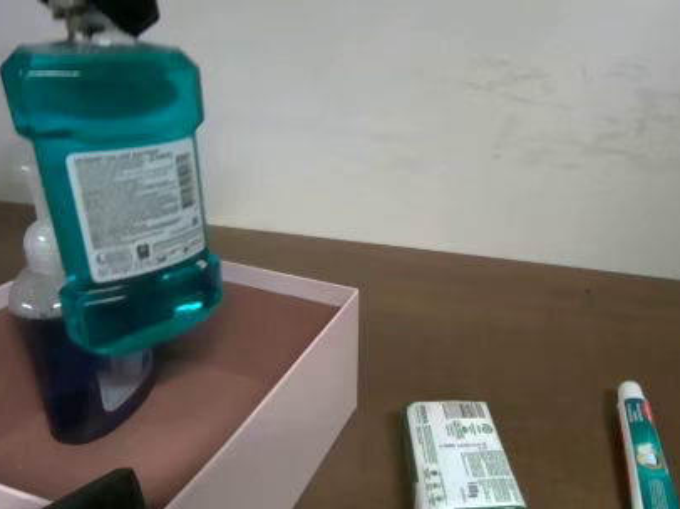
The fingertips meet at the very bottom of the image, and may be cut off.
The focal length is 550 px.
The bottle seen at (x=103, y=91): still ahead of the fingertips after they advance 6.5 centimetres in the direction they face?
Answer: Yes
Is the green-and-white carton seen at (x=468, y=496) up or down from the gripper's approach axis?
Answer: down
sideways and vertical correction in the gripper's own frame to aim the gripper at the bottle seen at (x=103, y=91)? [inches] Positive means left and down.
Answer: 4.6, -2.3
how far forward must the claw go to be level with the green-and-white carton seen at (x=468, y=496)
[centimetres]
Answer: 14.2
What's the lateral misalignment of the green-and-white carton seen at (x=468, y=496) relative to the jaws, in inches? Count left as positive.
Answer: -1.2
